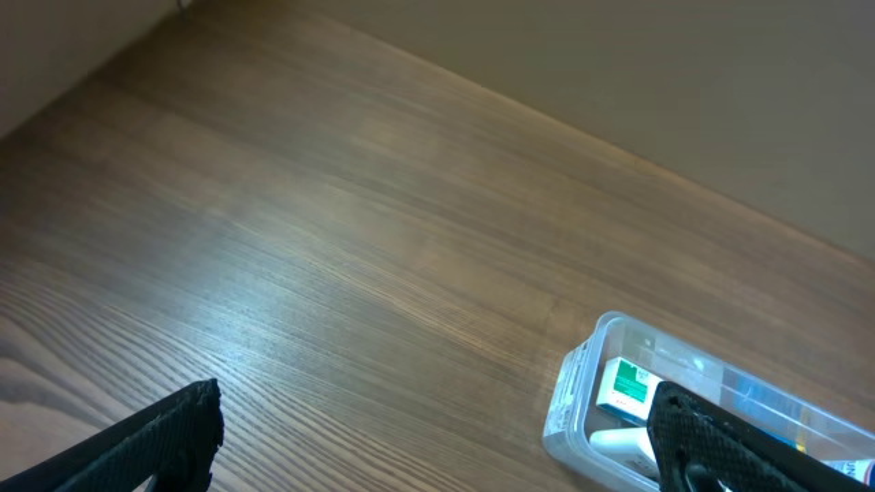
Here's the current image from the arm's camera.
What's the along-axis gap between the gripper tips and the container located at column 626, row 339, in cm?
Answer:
26.8
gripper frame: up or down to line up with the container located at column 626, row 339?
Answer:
down
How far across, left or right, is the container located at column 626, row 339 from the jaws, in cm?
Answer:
right: 17.9
